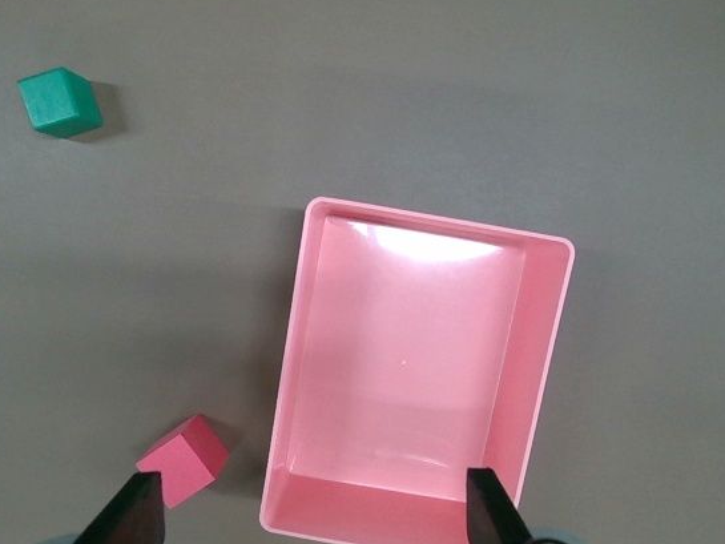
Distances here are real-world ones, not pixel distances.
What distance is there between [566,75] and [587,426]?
377 mm

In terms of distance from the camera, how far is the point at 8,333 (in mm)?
560

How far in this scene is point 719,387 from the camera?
0.567 m

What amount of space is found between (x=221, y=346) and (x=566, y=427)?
0.393 m

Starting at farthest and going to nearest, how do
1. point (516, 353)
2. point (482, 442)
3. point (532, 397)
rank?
1. point (482, 442)
2. point (516, 353)
3. point (532, 397)

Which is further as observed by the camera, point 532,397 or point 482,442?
point 482,442

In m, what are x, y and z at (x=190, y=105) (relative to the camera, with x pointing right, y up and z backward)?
(-0.180, 0.174, -0.539)

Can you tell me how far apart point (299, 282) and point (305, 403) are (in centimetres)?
17.6

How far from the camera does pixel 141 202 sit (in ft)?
1.797

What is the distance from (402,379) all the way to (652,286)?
287 mm

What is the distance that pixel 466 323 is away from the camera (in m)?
0.559

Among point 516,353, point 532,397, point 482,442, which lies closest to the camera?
point 532,397

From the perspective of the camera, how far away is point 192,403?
56.8cm

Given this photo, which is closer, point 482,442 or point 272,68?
point 272,68

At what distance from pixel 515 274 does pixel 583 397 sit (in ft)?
0.519

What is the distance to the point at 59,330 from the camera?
1.837 ft

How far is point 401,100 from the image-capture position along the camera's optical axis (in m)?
0.539

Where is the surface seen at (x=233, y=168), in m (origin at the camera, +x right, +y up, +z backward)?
(-0.137, 0.109, -0.545)

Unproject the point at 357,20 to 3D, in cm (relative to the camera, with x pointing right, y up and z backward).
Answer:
(-0.6, 25.6, -53.1)

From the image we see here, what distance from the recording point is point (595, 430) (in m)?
0.571

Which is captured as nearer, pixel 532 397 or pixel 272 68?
pixel 532 397

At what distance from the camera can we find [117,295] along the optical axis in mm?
557

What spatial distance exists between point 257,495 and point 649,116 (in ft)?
1.941
